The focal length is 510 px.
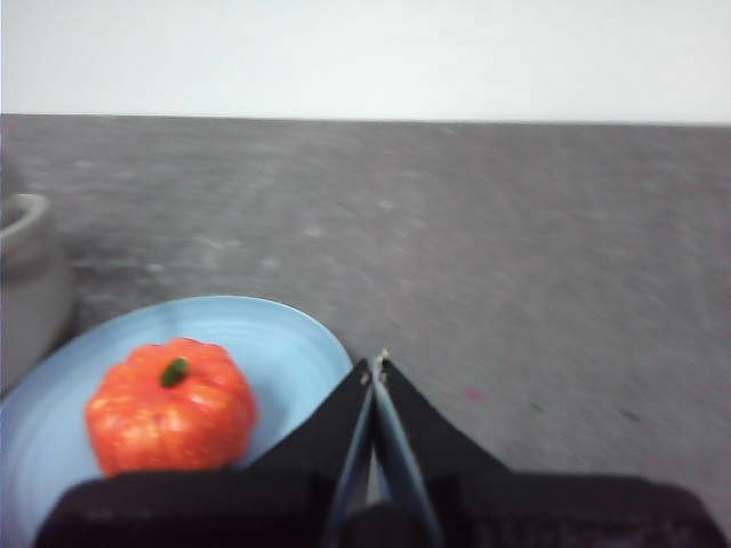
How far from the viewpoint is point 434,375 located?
13.14 inches

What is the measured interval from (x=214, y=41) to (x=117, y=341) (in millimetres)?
562

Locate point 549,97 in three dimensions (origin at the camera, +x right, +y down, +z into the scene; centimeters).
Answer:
(24.3, -24.3, 71.7)

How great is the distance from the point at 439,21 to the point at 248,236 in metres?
0.413

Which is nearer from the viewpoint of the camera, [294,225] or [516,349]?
[516,349]

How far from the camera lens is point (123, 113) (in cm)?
84.2

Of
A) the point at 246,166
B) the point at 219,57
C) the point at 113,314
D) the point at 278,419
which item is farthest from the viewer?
the point at 219,57

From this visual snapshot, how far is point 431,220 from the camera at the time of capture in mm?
504

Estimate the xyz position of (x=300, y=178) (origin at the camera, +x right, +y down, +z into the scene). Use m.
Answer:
(-0.087, -0.110, 0.603)

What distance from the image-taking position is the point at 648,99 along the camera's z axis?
27.39 inches

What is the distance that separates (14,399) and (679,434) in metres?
0.379

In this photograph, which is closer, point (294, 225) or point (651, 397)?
point (651, 397)

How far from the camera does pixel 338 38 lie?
723 mm

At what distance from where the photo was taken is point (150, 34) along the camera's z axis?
76.4 centimetres

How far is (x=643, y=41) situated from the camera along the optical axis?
65.8cm

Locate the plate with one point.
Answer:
[284,344]

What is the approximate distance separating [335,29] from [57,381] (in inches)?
22.99

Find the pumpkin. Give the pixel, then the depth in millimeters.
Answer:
(170, 404), 247 millimeters

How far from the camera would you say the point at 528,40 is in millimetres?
681
